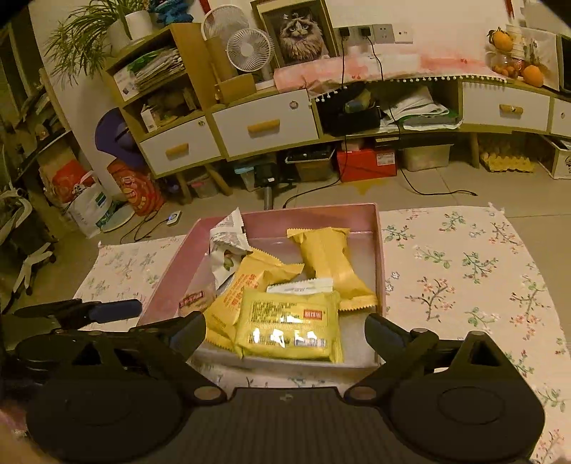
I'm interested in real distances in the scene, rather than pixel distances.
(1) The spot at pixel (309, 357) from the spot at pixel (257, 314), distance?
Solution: 52 millimeters
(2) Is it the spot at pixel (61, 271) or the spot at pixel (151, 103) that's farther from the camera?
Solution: The spot at pixel (61, 271)
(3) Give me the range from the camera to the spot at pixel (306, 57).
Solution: 864 millimeters
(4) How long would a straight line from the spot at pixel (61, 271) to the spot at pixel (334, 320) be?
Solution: 1846 millimeters
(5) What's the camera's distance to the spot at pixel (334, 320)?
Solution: 200 millimeters
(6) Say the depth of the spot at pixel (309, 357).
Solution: 185 millimeters
